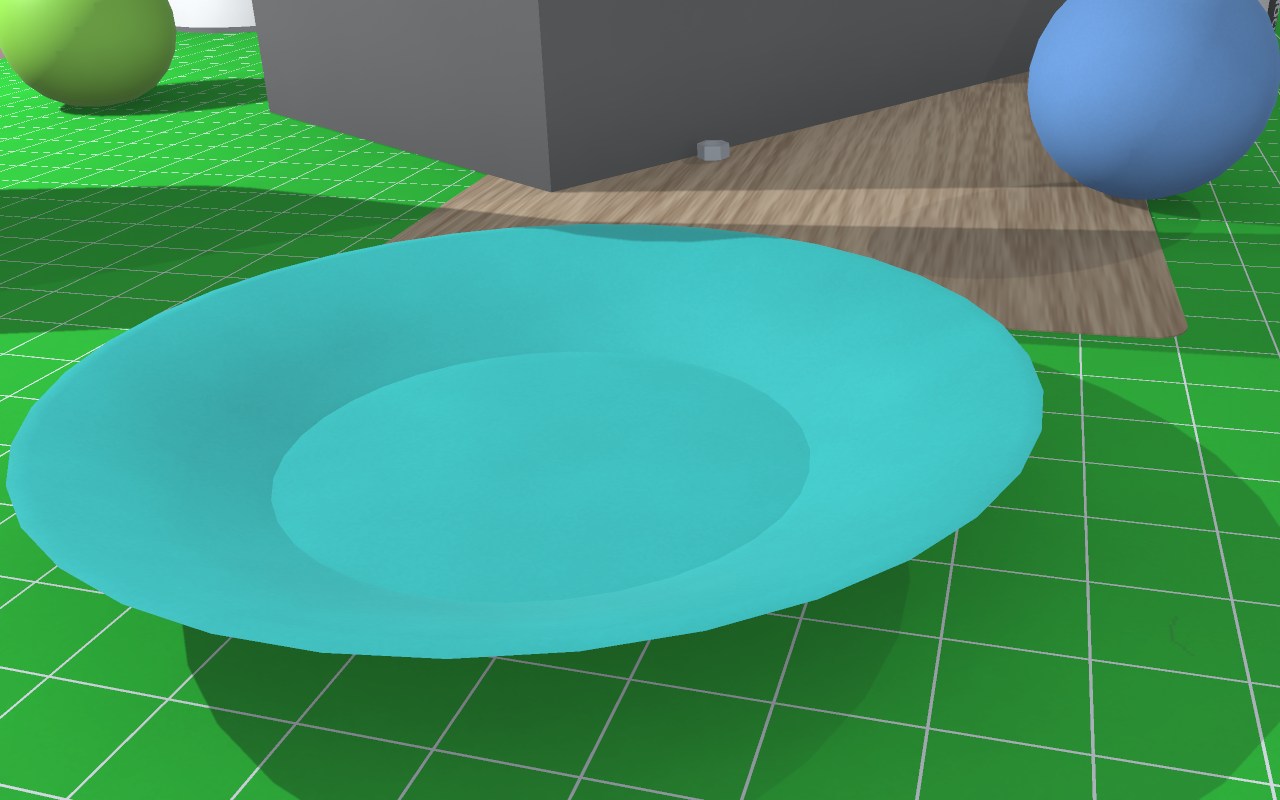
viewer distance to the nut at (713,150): 0.423 m
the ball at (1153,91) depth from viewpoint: 0.324 m
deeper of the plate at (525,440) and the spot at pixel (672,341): the spot at pixel (672,341)
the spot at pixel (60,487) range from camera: 0.182 m
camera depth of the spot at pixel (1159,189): 0.345 m
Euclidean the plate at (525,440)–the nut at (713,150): 0.224 m
